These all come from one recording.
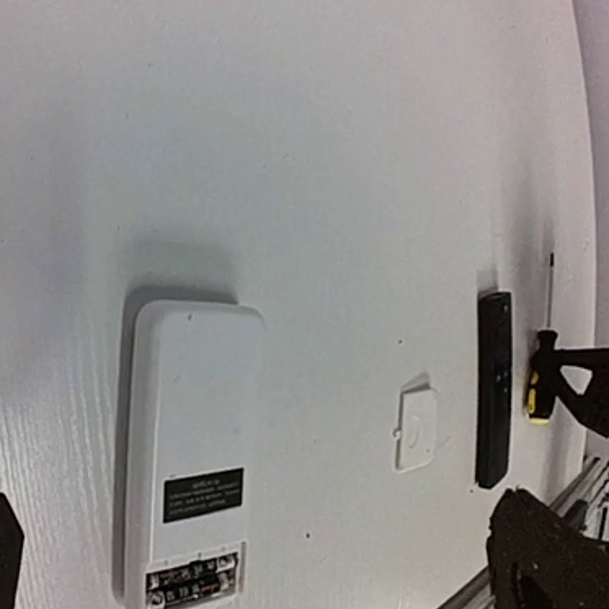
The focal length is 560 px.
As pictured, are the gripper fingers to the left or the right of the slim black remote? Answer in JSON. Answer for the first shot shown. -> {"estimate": "left"}
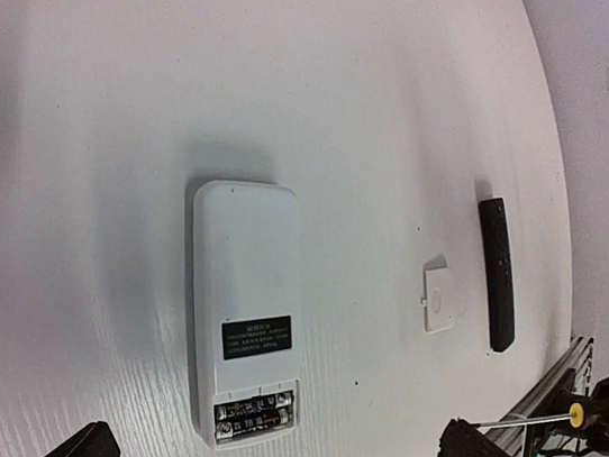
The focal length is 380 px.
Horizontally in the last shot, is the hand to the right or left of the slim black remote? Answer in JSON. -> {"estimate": "left"}
